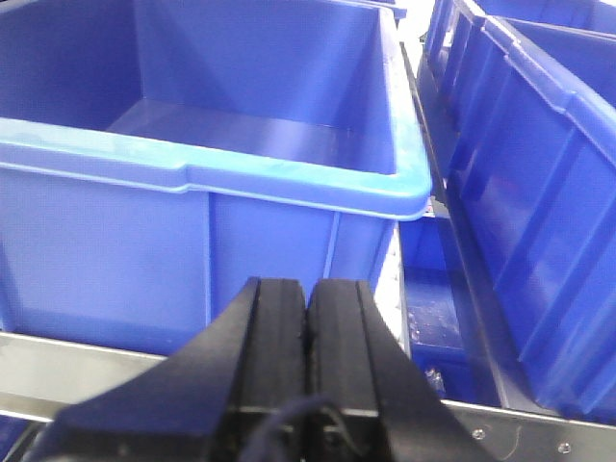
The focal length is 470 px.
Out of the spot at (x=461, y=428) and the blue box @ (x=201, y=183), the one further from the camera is the blue box @ (x=201, y=183).
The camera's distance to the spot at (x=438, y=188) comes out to 55 centimeters.
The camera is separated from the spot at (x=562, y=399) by 31 centimeters.
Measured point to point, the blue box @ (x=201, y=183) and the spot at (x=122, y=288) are 11 centimeters apart.
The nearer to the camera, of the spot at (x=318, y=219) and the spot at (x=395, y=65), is the spot at (x=318, y=219).
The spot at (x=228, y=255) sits 27 centimeters from the camera.
